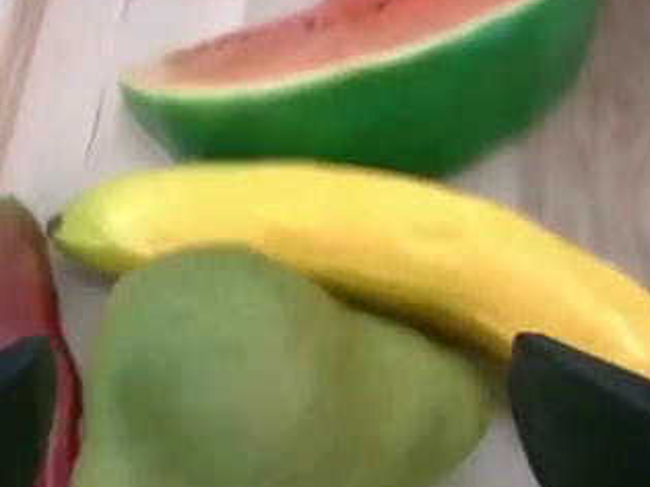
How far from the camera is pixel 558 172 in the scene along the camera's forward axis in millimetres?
200

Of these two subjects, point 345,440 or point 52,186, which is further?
point 52,186

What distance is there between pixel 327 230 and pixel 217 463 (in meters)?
0.066

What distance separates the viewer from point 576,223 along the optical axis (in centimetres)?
19.4

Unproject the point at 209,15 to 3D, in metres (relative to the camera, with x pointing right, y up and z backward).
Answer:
(-0.041, 0.080, -0.231)

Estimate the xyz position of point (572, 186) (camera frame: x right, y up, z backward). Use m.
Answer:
(0.067, 0.016, -0.198)

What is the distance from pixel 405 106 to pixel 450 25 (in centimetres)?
2.2

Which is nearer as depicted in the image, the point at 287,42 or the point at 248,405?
the point at 248,405

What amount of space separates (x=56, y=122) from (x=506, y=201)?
0.146 m

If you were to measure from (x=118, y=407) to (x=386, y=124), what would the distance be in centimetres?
10.2

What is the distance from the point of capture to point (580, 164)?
201 mm

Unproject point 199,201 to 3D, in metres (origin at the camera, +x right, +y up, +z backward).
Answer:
(-0.032, 0.011, -0.165)

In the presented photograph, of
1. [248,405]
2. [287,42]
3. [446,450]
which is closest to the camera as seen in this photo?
[248,405]

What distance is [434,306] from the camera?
0.508 ft

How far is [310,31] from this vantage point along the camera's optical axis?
18.3cm

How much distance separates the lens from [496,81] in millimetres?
179

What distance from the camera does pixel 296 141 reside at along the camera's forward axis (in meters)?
0.180

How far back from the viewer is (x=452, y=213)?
157mm

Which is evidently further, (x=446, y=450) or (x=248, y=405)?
(x=446, y=450)

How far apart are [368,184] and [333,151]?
0.024 metres

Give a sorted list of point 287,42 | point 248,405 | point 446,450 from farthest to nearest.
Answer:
point 287,42 → point 446,450 → point 248,405

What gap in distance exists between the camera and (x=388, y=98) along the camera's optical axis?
0.571 feet
